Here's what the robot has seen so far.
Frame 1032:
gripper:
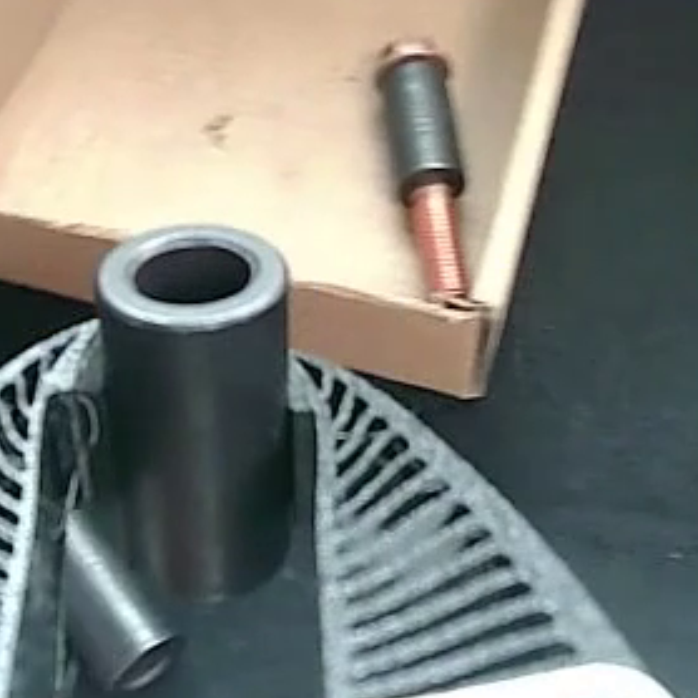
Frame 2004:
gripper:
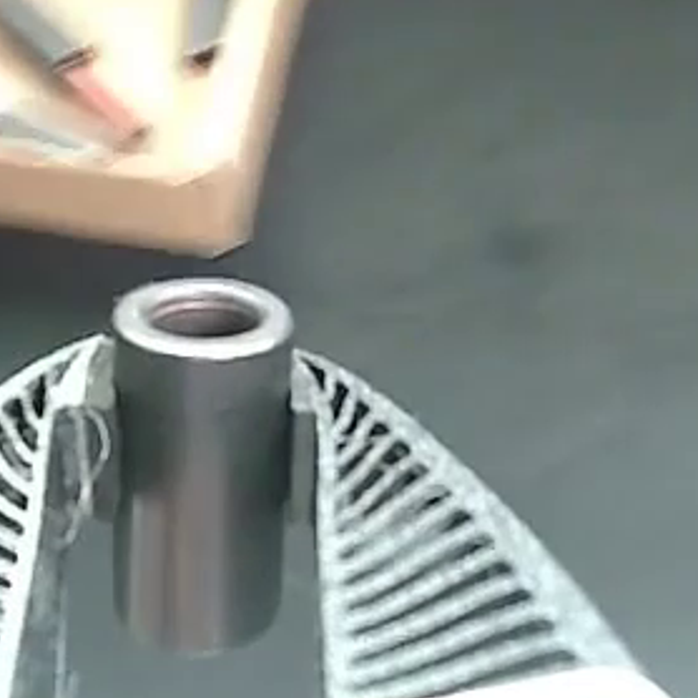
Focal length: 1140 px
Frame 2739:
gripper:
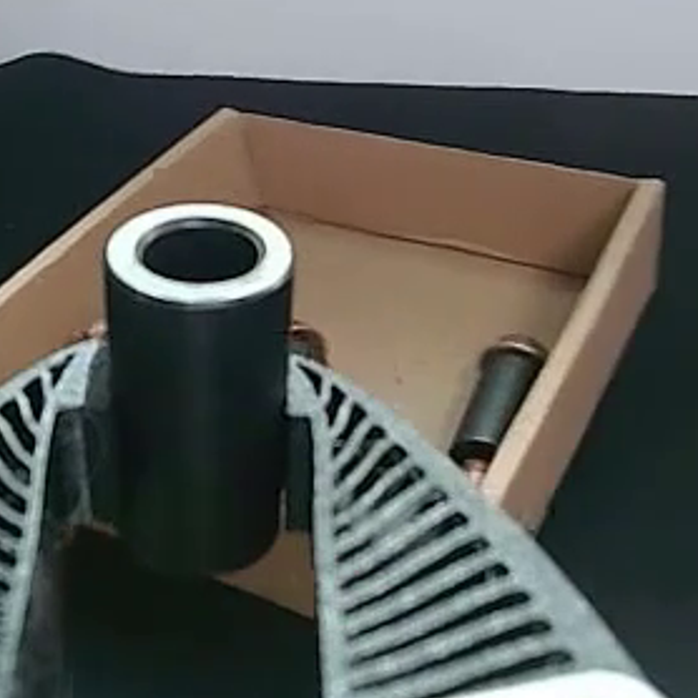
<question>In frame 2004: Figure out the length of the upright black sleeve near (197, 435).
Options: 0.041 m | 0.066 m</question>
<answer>0.041 m</answer>
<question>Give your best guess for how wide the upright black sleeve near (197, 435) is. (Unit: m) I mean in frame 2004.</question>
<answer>0.019 m</answer>
